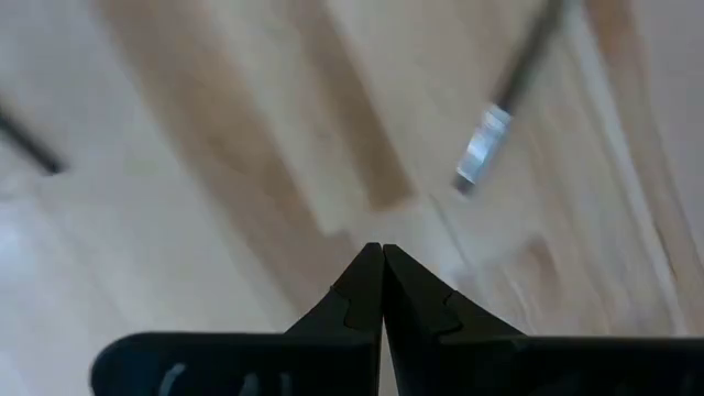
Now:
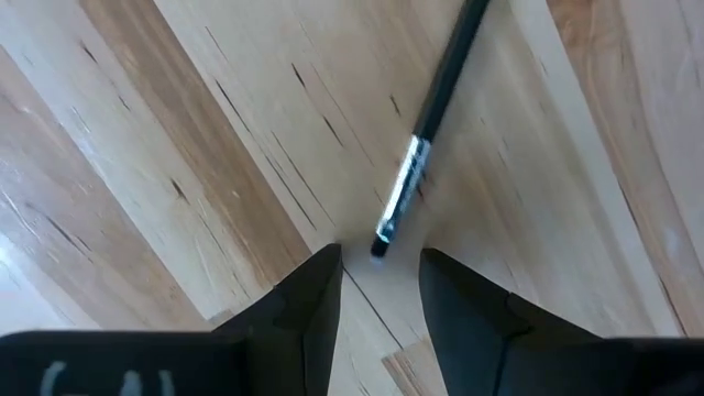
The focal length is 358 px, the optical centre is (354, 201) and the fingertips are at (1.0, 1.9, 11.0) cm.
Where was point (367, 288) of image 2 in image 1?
[451, 220]
